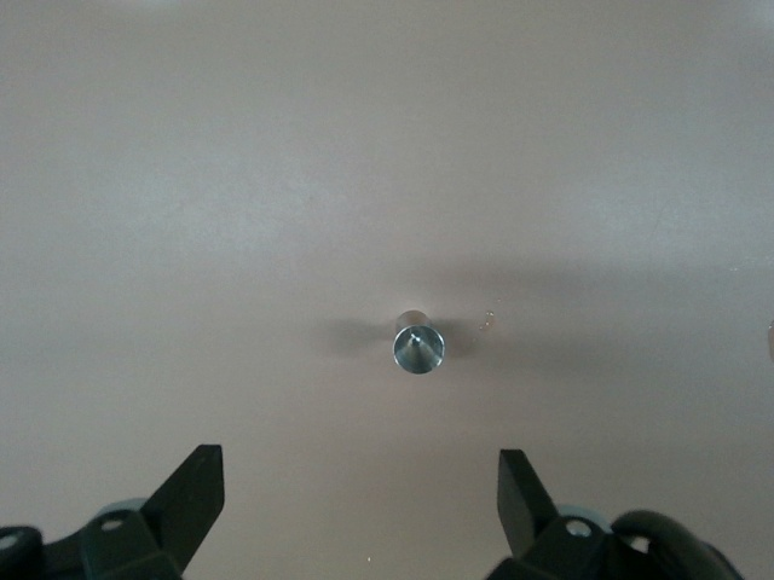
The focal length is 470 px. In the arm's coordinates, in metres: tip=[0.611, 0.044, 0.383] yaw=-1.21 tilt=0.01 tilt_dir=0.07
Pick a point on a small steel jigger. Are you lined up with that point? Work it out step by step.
Small steel jigger: pixel (419, 346)
Going straight down, the gripper lands at: (381, 321)
Gap right in the picture ≈ 0.037 m
Gap up in the picture ≈ -0.009 m
Picture right, in the arm's axes = (cos(yaw), sin(yaw)) = (cos(-1.21), sin(-1.21)) = (0.353, -0.936)
Picture up, in the arm's axes = (-sin(yaw), cos(yaw)) = (0.936, 0.353)
Move = gap right × picture right + gap up × picture up = 0.037 × (0.353, -0.936) + (-0.009) × (0.936, 0.353) = (0.005, -0.038) m
Target = tip + move = (0.611, 0.044) + (0.005, -0.038) = (0.616, 0.006) m
Distance to move = √(0.005² + (-0.038)²) = 0.038 m
Lined up (within 0.02 m)? 0.038 ≥ 0.02, so no
